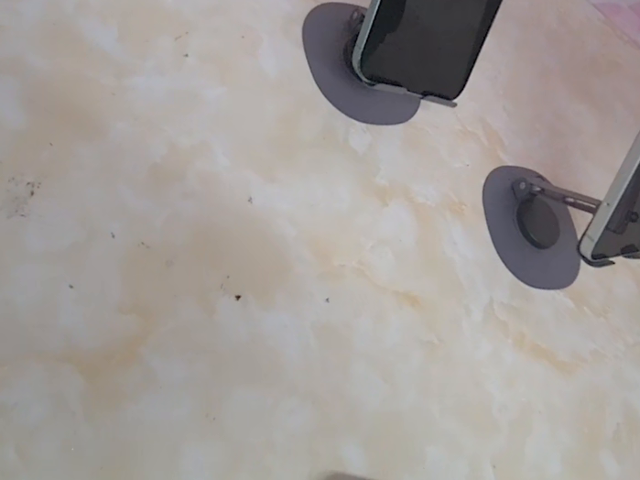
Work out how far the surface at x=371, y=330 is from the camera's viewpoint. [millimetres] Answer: ~314 millimetres
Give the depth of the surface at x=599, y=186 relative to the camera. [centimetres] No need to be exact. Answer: ~45 centimetres
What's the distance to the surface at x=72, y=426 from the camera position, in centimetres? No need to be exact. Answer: ~24 centimetres
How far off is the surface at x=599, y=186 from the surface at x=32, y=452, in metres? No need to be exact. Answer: ~0.40 metres
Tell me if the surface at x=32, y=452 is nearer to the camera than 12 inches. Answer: yes
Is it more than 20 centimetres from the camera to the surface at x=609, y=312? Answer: yes
